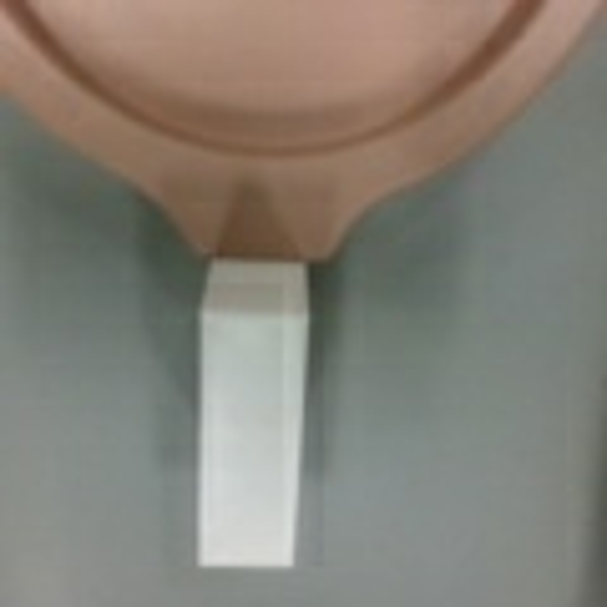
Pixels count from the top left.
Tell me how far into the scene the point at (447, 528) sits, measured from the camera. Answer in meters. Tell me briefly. 0.205 m or so.
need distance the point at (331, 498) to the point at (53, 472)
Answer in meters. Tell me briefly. The distance is about 0.071 m.
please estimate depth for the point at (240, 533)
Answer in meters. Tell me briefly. The camera is 0.156 m from the point at (240, 533).
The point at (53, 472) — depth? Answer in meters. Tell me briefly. Depth: 0.195 m.
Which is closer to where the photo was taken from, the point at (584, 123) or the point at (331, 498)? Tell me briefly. The point at (584, 123), it seems.
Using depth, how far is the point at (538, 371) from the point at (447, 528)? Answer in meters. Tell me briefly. The distance is about 0.050 m.
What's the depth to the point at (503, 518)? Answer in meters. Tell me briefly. Looks like 0.204 m.
